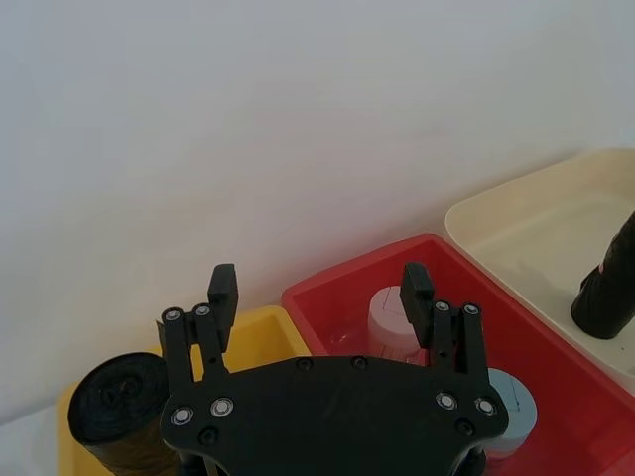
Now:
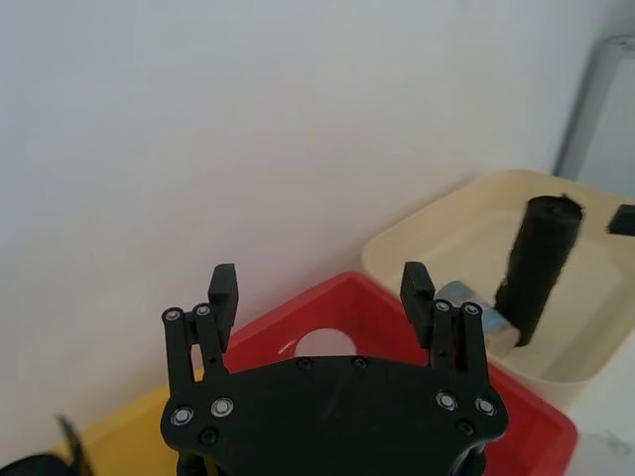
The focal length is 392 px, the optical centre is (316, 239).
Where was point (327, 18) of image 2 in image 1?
out of view
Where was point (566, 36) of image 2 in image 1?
out of view
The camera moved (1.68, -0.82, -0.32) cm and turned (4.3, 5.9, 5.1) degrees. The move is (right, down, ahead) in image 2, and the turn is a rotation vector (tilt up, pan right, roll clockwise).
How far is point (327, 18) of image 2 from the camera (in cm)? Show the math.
Same point in image 1: out of view, so can't triangulate
Depth by eye: about 36.1 cm
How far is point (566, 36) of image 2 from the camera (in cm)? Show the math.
Same point in image 1: out of view, so can't triangulate
Depth by eye: about 63.9 cm
